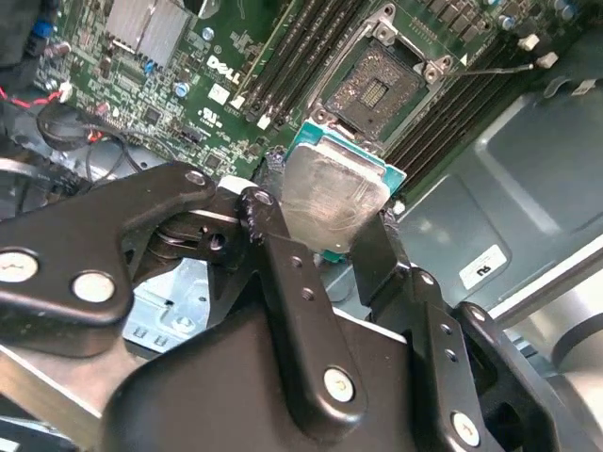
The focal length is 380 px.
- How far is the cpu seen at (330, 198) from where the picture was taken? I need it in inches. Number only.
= 5.7
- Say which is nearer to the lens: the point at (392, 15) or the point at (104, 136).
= point at (392, 15)
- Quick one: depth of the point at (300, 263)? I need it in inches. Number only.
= 3.4
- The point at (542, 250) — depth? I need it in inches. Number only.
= 8.0
